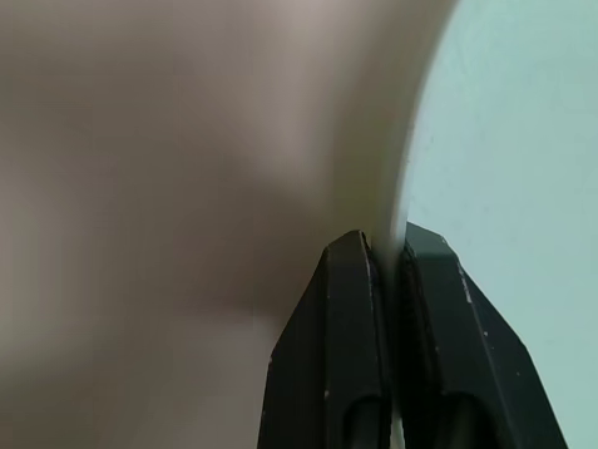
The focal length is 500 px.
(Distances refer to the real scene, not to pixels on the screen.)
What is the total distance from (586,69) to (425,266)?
0.11 m

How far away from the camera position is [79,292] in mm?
93

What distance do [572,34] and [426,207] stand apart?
0.07 meters

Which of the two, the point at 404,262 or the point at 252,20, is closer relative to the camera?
the point at 404,262

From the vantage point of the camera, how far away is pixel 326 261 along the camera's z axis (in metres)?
0.08

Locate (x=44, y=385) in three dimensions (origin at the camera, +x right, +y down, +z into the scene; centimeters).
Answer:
(-4.4, 2.8, 8.8)

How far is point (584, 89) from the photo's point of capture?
0.14 meters

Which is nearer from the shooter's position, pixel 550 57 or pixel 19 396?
pixel 19 396

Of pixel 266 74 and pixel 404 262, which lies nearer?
pixel 404 262

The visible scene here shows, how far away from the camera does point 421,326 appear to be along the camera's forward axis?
2.63 inches

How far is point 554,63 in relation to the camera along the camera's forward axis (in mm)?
132

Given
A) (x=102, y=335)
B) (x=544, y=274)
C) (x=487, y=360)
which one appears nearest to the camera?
(x=487, y=360)

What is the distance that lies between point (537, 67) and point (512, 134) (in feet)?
0.07

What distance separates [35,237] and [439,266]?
0.07 metres

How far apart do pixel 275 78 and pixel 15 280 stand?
6.5 cm

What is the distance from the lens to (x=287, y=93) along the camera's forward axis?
113 mm

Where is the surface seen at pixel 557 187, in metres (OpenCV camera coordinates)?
(0.071, -0.010, 0.132)

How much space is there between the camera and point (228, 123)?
106mm

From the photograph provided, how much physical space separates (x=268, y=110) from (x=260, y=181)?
1.6 centimetres

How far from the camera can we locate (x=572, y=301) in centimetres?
13.5

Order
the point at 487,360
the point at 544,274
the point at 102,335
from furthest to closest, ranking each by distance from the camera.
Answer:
the point at 544,274 → the point at 102,335 → the point at 487,360

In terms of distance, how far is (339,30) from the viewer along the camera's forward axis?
11.9cm

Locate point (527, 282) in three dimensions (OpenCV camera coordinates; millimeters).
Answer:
(59, 15, 124)
